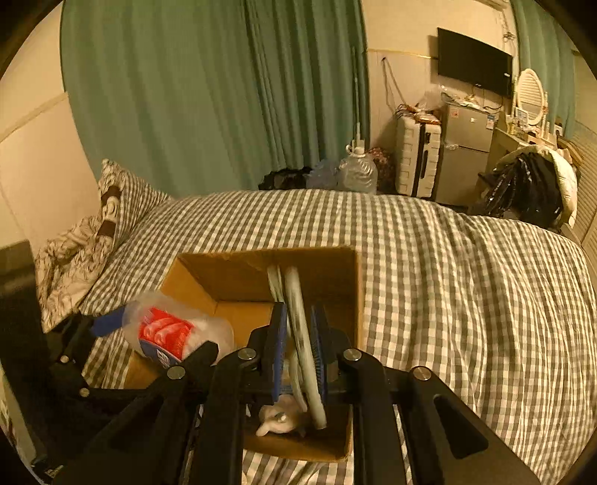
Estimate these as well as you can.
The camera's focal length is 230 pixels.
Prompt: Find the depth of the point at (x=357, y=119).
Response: The point at (x=357, y=119) sits about 170.1cm away.

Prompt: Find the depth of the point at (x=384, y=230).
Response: The point at (x=384, y=230) sits about 36.7cm away.

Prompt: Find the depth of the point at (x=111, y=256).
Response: The point at (x=111, y=256) sits about 41.7cm away.

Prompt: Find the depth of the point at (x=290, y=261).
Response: The point at (x=290, y=261) sits about 24.0cm away.

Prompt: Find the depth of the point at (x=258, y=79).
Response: The point at (x=258, y=79) sits about 154.2cm away.

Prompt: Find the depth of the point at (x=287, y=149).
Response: The point at (x=287, y=149) sits about 201.8cm away.

